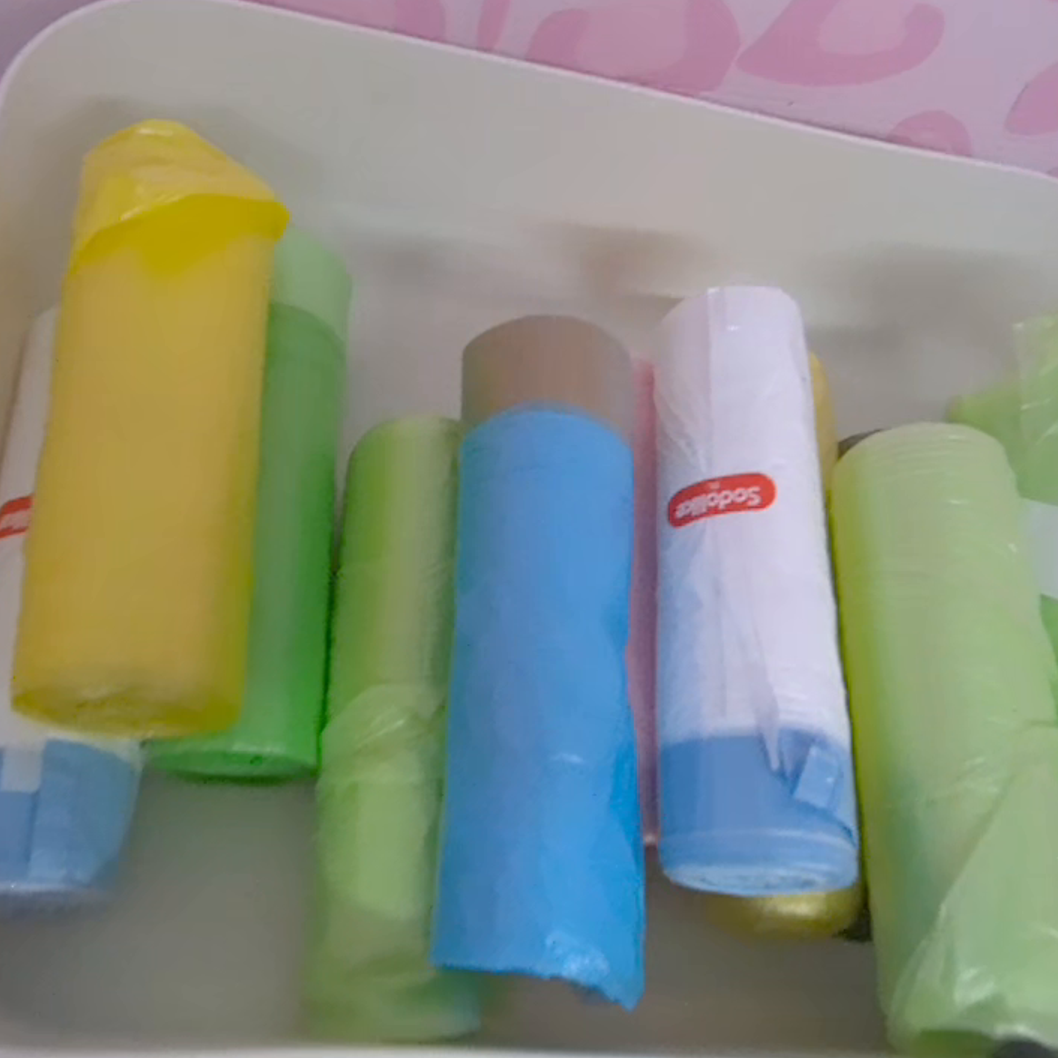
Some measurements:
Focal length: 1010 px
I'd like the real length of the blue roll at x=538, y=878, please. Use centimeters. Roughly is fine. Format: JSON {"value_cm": 12}
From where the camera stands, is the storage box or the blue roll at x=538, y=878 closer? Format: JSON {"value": "blue roll"}
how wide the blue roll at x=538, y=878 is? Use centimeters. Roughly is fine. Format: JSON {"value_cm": 4}
